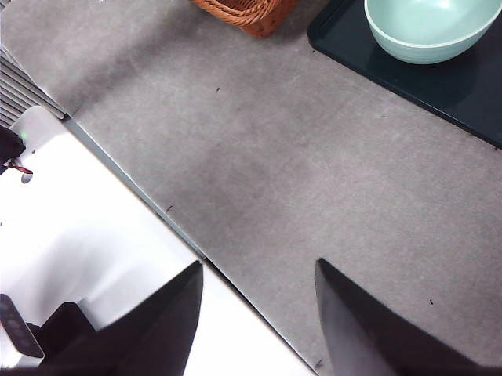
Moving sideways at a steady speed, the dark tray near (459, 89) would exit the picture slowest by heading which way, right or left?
left
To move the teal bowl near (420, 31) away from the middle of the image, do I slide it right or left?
right
